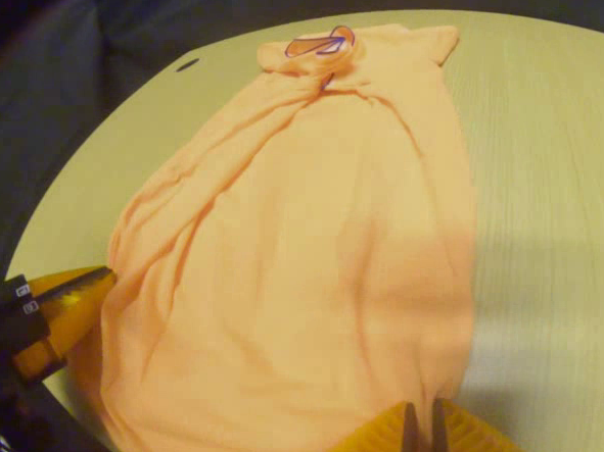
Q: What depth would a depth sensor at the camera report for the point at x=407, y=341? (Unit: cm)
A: approx. 13.4 centimeters
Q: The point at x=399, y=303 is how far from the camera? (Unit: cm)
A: approx. 14.6 centimeters
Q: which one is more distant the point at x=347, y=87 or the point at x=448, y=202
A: the point at x=347, y=87
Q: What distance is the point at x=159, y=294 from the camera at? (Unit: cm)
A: approx. 20.8 centimeters
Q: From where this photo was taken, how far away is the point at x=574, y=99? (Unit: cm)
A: approx. 19.9 centimeters
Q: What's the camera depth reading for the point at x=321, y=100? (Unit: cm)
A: approx. 27.9 centimeters
